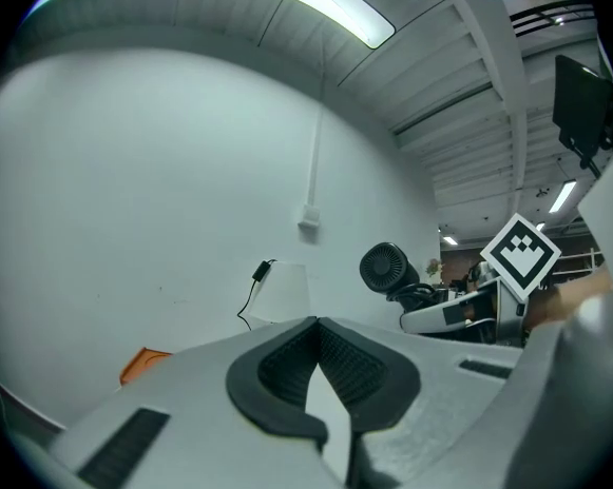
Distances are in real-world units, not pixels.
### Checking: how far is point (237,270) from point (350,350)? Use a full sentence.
Between point (237,270) and point (350,350), the distance is 55.8 cm.

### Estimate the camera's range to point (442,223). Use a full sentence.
The camera is separated from point (442,223) by 357.9 cm.

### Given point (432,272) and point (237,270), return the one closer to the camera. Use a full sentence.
Point (432,272) and point (237,270) differ in depth, and the closer of them is point (237,270).

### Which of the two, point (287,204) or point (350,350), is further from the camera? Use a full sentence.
Between point (287,204) and point (350,350), the more distant from the lens is point (287,204).

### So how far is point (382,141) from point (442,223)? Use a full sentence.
Point (382,141) and point (442,223) sit about 395.4 cm from each other.

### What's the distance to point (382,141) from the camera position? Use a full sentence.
The estimated depth of point (382,141) from the camera is 120.5 cm.

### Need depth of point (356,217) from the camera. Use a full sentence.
In this image, the depth of point (356,217) is roughly 89.1 cm.

